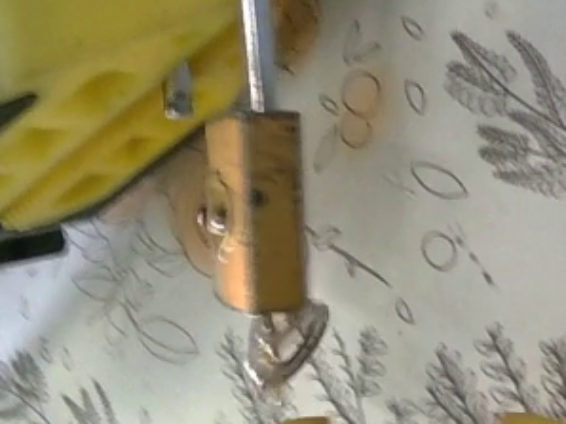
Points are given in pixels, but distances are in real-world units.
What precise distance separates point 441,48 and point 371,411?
2.40 inches

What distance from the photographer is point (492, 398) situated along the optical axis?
0.353ft

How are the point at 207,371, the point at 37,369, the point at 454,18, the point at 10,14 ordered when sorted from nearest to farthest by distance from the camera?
1. the point at 10,14
2. the point at 454,18
3. the point at 207,371
4. the point at 37,369

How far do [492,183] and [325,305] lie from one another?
0.117 feet

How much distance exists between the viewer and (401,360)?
120 mm

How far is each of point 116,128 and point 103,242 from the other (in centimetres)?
7.3

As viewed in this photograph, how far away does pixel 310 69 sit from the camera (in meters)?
0.14

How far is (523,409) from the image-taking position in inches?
4.09

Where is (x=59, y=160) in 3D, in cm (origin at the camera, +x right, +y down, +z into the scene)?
(-3.4, -0.8, 12.3)

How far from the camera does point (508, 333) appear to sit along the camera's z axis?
0.349 feet

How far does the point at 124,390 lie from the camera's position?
0.17 meters

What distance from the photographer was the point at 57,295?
198 millimetres

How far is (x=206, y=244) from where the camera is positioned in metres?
0.16

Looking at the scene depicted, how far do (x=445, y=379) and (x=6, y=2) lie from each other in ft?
0.26

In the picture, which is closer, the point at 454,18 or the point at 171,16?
the point at 171,16

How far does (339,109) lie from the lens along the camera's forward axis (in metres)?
0.13

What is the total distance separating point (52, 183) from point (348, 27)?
0.06m

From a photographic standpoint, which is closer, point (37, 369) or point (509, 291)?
point (509, 291)

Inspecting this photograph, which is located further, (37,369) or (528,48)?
(37,369)

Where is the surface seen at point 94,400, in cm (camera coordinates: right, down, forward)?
(-4.2, 4.3, 18.2)

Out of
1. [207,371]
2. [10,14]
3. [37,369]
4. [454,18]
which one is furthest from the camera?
[37,369]

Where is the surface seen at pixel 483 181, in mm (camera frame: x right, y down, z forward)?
(31, -5, 111)

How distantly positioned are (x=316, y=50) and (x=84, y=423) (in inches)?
4.10
